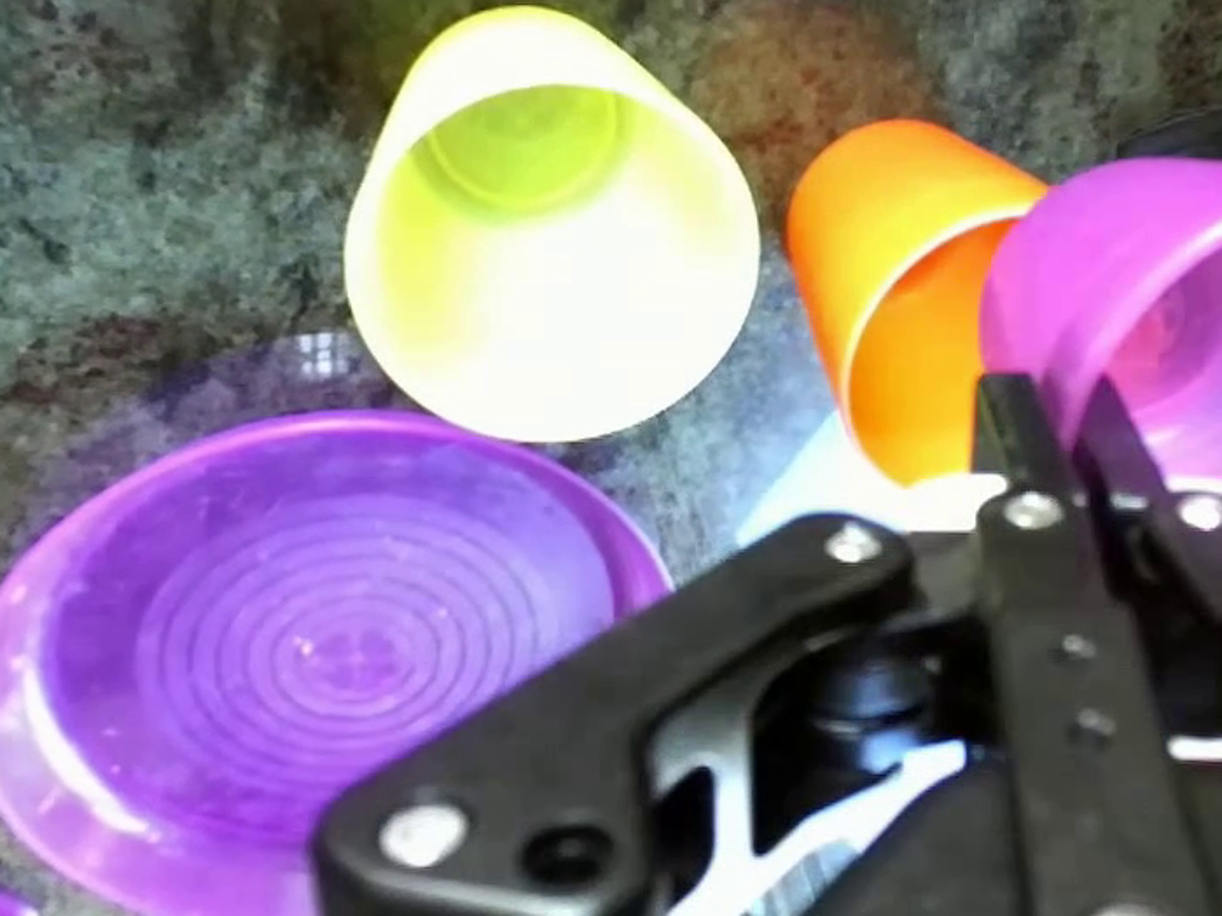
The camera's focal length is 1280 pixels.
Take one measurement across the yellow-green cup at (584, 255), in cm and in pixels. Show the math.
Physical size ≈ 7.6 cm
Edge pixels: (375, 151), (736, 331)
Size in the image = √((736 − 375)² + (331 − 151)²) = 403 px
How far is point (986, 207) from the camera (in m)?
0.261
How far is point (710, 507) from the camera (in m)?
0.385
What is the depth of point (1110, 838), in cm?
7.6
